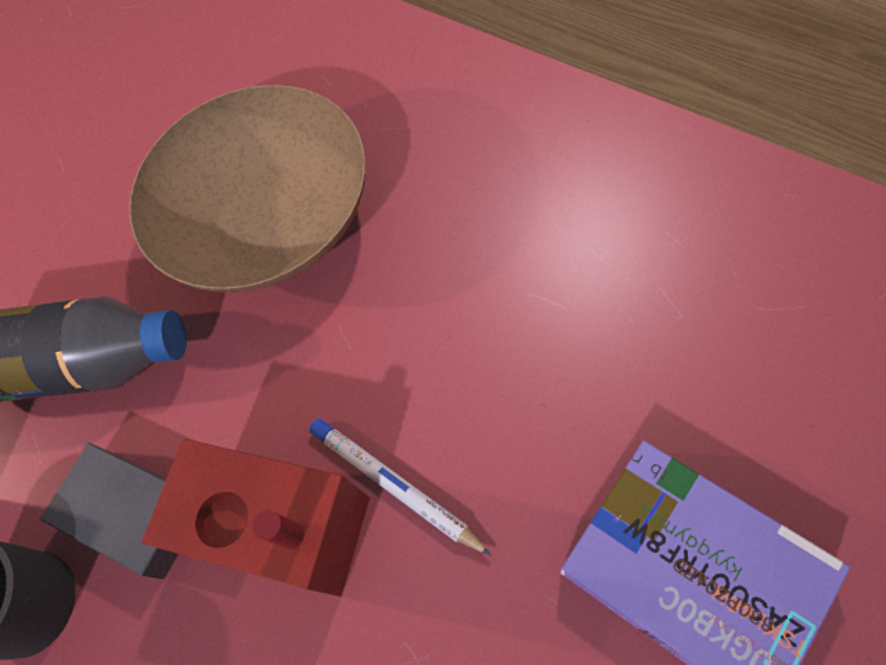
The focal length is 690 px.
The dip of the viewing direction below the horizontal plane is 65°.
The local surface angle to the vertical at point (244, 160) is 51°.
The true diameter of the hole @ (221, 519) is 2.7 centimeters.
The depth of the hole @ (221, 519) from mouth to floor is 0.9 centimeters.
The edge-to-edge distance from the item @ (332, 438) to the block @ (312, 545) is 0.8 centimeters.
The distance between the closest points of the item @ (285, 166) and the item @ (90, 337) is 1.7 centimeters.
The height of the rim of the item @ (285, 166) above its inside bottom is 4.3 centimeters.
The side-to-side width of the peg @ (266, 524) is 1.2 centimeters.
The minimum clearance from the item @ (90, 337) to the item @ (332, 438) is 9.1 centimeters.
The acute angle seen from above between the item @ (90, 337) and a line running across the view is 3°.
